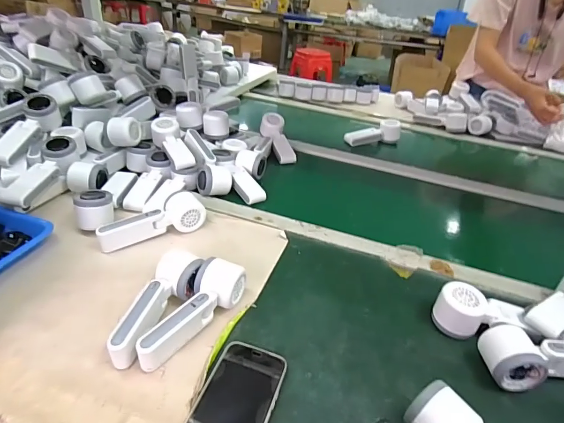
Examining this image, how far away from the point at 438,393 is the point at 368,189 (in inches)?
25.68

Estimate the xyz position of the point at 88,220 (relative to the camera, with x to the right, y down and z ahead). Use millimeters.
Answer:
(-317, 13, 618)

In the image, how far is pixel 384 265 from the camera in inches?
23.93

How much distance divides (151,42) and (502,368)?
4.098 feet

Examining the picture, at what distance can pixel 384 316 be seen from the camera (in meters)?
0.526

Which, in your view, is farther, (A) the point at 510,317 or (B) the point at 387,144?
(B) the point at 387,144

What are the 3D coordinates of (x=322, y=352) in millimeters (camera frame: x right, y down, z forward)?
(51, 175, 476)

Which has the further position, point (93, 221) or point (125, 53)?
point (125, 53)

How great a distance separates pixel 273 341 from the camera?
48.3 centimetres

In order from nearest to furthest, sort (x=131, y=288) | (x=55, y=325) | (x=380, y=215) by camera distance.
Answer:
(x=55, y=325) < (x=131, y=288) < (x=380, y=215)

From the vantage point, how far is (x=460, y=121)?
117.1 cm

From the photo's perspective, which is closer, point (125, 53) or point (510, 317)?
point (510, 317)

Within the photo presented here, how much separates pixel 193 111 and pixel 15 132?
35.0 cm

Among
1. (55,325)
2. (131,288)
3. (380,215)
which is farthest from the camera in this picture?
(380,215)

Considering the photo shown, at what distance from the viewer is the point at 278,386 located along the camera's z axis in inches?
16.79

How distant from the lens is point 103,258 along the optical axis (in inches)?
23.05

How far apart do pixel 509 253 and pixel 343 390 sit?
52.16 inches

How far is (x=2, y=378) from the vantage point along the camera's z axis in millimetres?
420

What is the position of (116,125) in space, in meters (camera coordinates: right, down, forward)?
(-0.335, -0.173, 0.752)

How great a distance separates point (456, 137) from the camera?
1182 millimetres

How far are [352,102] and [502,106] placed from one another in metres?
0.522

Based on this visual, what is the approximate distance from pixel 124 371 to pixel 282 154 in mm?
595

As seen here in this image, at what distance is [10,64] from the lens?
0.877 m
